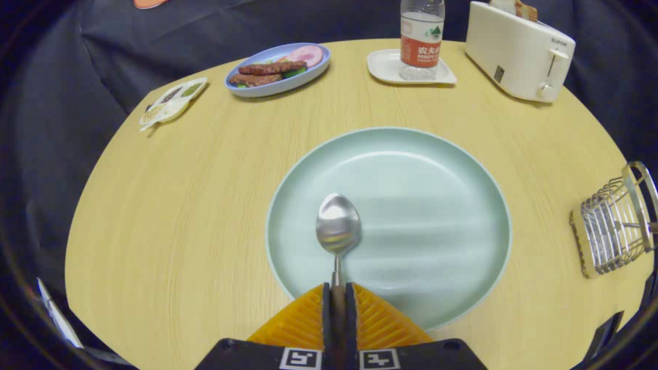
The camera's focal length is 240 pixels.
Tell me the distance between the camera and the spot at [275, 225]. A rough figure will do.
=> About 196 mm.
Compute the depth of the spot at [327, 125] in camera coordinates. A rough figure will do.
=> About 298 mm.
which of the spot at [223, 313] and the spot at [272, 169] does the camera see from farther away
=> The spot at [272, 169].
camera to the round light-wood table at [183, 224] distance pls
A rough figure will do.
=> About 238 mm.
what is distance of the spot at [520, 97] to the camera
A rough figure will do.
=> About 261 mm.
